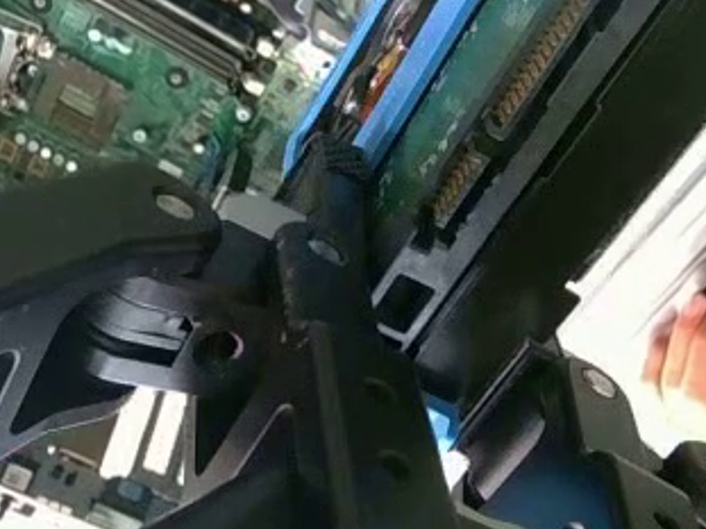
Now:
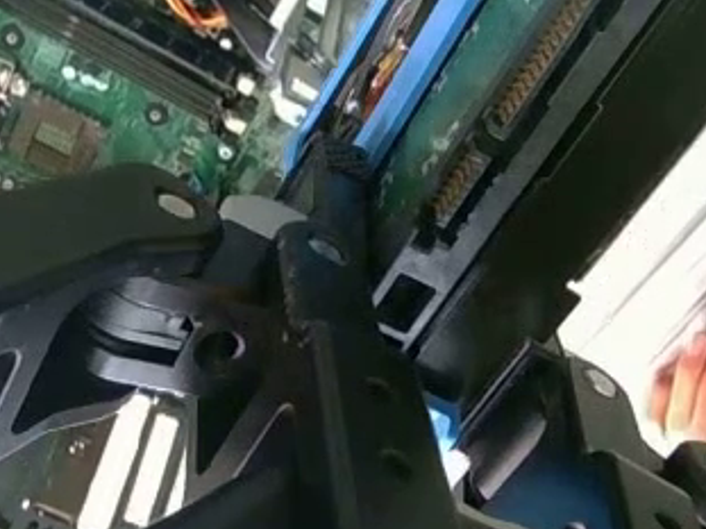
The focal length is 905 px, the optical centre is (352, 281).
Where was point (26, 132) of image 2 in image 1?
[51, 94]
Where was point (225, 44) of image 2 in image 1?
[245, 8]
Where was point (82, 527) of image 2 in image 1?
[105, 473]
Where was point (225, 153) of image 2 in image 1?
[243, 115]
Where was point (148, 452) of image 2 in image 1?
[162, 414]
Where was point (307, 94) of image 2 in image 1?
[333, 45]
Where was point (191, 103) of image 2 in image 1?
[212, 66]
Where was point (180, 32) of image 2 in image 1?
out of view
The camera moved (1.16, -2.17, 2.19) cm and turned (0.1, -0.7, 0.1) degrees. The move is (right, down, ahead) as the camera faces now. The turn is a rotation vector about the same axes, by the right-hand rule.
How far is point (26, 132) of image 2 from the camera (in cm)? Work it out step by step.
Same point in image 1: (51, 94)
Lens distortion: small
Corrected for the turn = (51, 94) rotated by (-0.1, 0.7, -0.1) degrees = (63, 97)
Disparity in x = 63 - 26 = 37 px
Pixels from centre = 63 - 352 = -289 px
Depth = (focal length × move right - pixels from centre × move ahead) / disparity = (905 × 1.16 - (-289) × 2.19) / 37 = (1049.8 - (-632.91)) / 37 = 1682.71 / 37 = 45.5 cm
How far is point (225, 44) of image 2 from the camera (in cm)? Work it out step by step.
Same point in image 1: (245, 8)
Lens distortion: small
Corrected for the turn = (245, 8) rotated by (-0.1, 0.7, -0.1) degrees = (256, 10)
Disparity in y = 10 - 44 = -34 px
Pixels from centre = 10 - 281 = -271 px
Depth = (focal length × move down - pixels from centre × move ahead) / disparity = (905 × (-2.17) - (-271) × 2.19) / (-34) = (-1963.85 - (-593.49)) / (-34) = -1370.36 / (-34) = 40.3 cm
